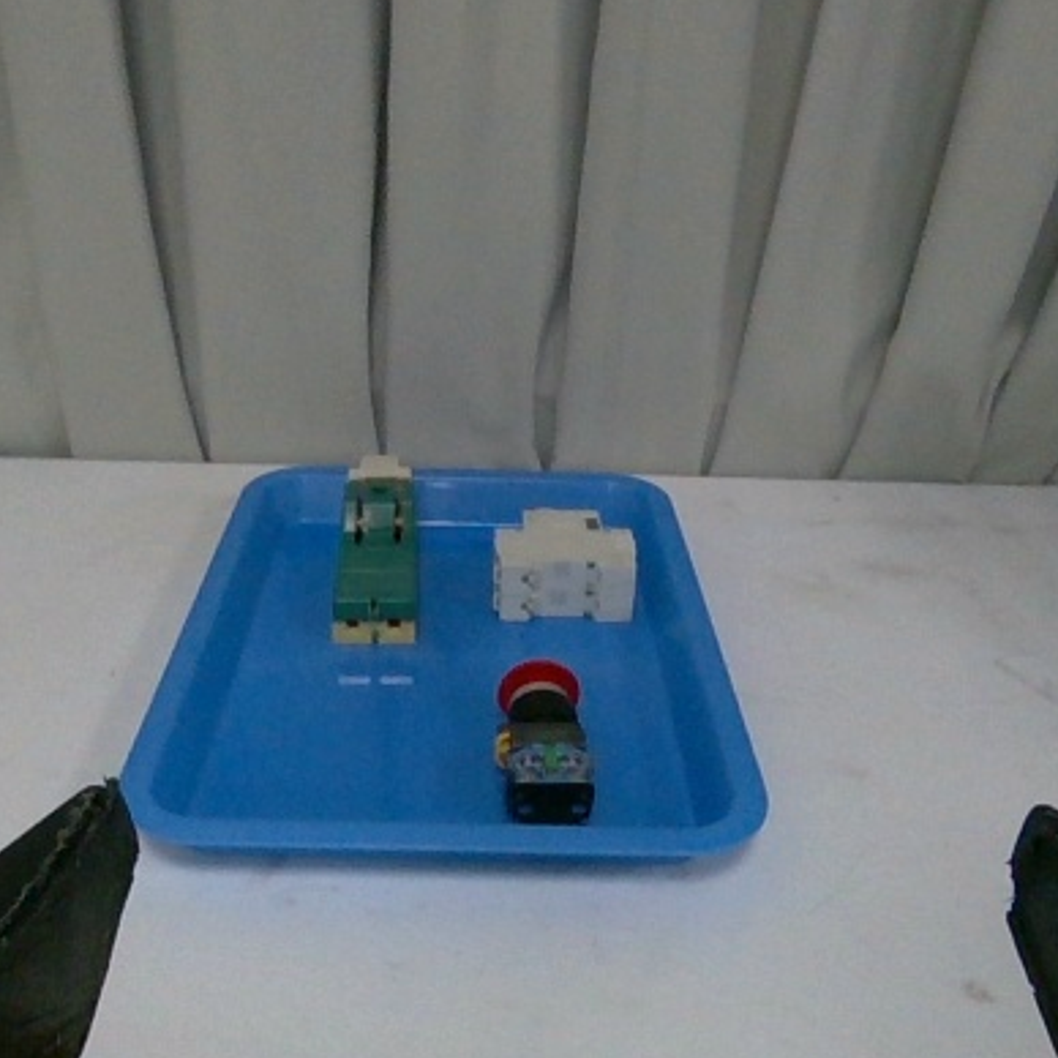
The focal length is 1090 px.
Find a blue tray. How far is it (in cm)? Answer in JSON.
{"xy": [284, 740], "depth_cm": 51.6}
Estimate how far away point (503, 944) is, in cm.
41.8
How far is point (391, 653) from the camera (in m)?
0.575
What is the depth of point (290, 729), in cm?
52.4
